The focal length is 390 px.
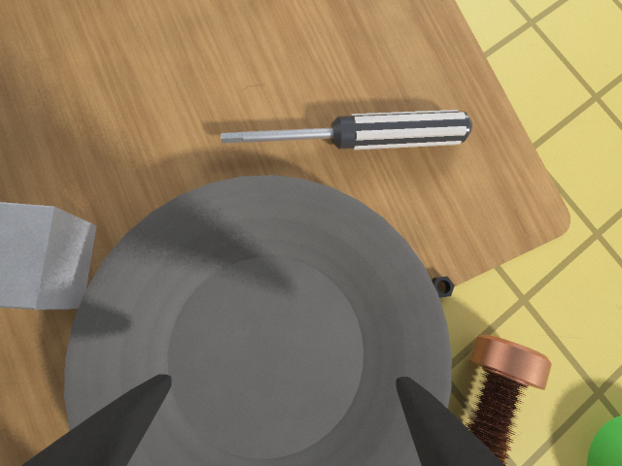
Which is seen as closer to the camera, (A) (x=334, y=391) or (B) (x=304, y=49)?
(A) (x=334, y=391)

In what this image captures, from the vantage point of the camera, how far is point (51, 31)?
0.643 ft

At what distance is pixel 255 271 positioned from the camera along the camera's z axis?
0.18 m

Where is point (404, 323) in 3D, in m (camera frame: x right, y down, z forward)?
(0.042, 0.040, 0.174)

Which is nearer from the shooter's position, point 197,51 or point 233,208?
point 233,208

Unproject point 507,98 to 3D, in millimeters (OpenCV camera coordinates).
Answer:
(108, -74, 216)

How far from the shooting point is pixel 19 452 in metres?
0.16

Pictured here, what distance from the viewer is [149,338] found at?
168 millimetres

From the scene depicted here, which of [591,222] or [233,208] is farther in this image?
[591,222]

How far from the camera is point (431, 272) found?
19.4 cm

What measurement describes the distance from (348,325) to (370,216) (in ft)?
0.17

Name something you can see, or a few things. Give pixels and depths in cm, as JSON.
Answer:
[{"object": "plate", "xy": [262, 329], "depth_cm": 17.7}, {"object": "cube", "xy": [43, 257], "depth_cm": 14.1}, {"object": "bolt", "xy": [503, 387], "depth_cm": 16.4}, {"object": "screwdriver", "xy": [376, 130], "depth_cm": 18.7}, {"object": "nut", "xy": [447, 284], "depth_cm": 19.1}]

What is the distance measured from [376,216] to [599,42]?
184mm

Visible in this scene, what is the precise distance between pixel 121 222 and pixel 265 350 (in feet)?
0.29

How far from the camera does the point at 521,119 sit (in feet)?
0.71

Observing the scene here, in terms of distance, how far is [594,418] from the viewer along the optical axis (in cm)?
19.0

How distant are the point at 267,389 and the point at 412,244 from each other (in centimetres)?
9.7

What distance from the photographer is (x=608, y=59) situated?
229mm
